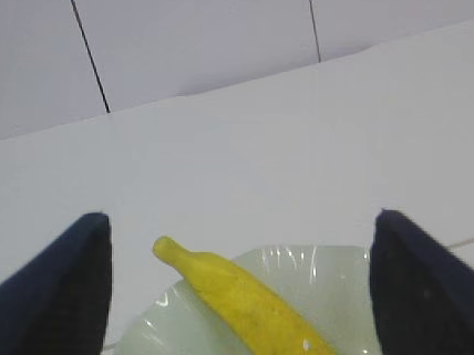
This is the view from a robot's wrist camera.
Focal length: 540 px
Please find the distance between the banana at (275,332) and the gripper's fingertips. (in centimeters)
24.9 cm.
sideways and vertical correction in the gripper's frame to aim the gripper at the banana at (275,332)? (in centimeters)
Right 2.5 cm and down 18.2 cm.
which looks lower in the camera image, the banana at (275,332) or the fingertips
The banana at (275,332).
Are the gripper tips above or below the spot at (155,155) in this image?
Below.
